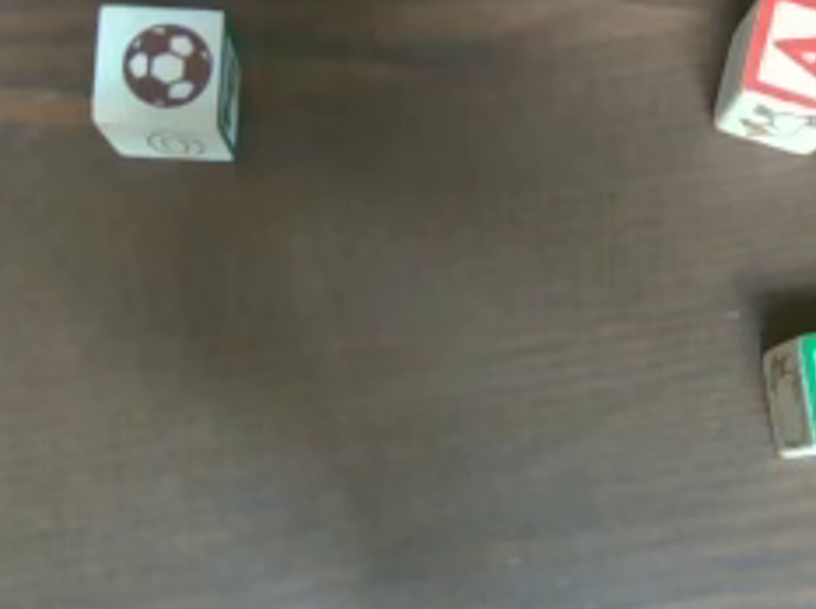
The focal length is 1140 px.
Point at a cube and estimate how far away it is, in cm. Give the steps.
Location: (162, 99)
Edge pixels: (162, 154), (171, 7)
Span in the image = √((171 − 162)² + (154 − 7)²) = 147 px
Real span ≈ 3.6 cm
Distance from the camera = focal length × real span ÷ span in the image = 1140 × 3.6 ÷ 147 = 27.9 cm
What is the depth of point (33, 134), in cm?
30.0
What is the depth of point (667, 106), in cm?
31.4
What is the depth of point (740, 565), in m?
0.301
